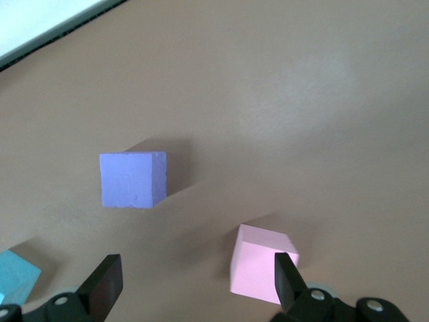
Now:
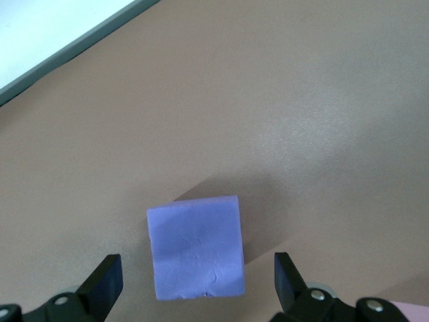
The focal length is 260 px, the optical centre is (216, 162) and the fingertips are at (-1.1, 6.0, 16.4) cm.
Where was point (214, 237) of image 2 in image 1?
[138, 174]
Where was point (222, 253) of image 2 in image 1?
[141, 184]
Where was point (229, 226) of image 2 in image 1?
[147, 168]
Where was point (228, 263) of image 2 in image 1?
[145, 189]
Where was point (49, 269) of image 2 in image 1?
[39, 189]
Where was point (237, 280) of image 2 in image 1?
[149, 199]
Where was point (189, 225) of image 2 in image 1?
[124, 166]
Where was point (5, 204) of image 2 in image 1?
[7, 143]
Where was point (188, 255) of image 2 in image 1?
[122, 183]
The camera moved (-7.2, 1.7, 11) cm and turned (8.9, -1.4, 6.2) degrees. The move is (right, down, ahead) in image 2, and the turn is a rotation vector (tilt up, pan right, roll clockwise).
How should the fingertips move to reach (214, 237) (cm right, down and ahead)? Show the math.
Same point in image 1: (138, 174)
Lens distortion: small
Corrected for the turn = (138, 174) rotated by (-8.9, 1.4, -6.2) degrees = (147, 223)
Shift in x = 147 - 214 = -67 px
Pixels from centre = 147 - 216 = -69 px
Depth = (focal length * move right - pixels from centre * move ahead) / shift = (260 * (-7.2) - (-69) * 11) / (-67) = (-1872 - (-759)) / (-67) = -1113 / (-67) = 16.6 cm
Right of the camera = (x - centre x) * depth / focal length = (214 - 216) * 16.6 / 260 = -0.1 cm
Down from the camera = (y - centre y) * depth / focal length = (237 - 162) * 16.6 / 260 = 4.8 cm
Offset = (right, down, depth) - fingertips = (-0.1, 4.8, 16.6) - (-1.1, 6.0, 16.4) = (1.0, -1.2, 0.2) cm
Is that point where the fingertips would close? maybe
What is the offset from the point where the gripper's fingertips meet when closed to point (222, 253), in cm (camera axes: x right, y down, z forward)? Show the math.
Same point in image 1: (141, 184)
Lens distortion: small
Corrected for the turn = (141, 184) rotated by (-8.9, 1.4, -6.2) degrees = (151, 233)
Shift in x = 151 - 222 = -71 px
Pixels from centre = 151 - 216 = -65 px
Depth = (focal length * move right - pixels from centre * move ahead) / shift = (260 * (-7.2) - (-65) * 11) / (-71) = (-1872 - (-715)) / (-71) = -1157 / (-71) = 16.3 cm
Right of the camera = (x - centre x) * depth / focal length = (222 - 216) * 16.3 / 260 = 0.4 cm
Down from the camera = (y - centre y) * depth / focal length = (253 - 162) * 16.3 / 260 = 5.7 cm
Offset = (right, down, depth) - fingertips = (0.4, 5.7, 16.3) - (-1.1, 6.0, 16.4) = (1.5, -0.3, -0.1) cm
Is that point where the fingertips would close? yes
